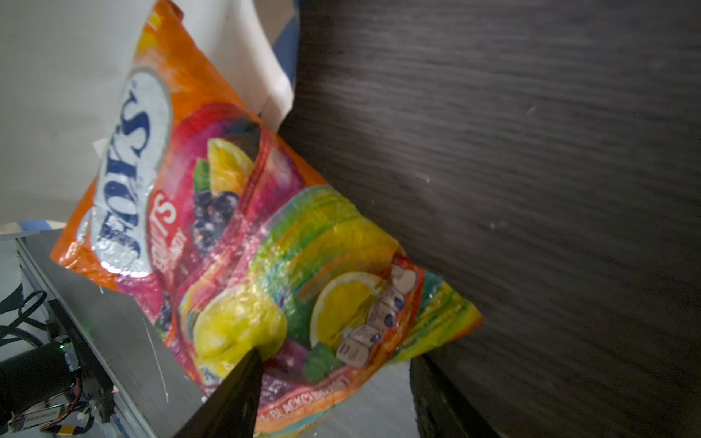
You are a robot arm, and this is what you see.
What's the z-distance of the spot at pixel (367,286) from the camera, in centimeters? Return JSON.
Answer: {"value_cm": 7.7}
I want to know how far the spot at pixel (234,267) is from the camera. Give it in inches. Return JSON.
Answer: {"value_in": 3.1}
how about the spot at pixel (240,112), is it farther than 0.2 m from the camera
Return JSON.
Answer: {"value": false}
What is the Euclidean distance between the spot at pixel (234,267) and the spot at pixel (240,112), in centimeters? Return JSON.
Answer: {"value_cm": 4.8}
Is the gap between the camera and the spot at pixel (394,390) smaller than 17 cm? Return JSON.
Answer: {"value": true}
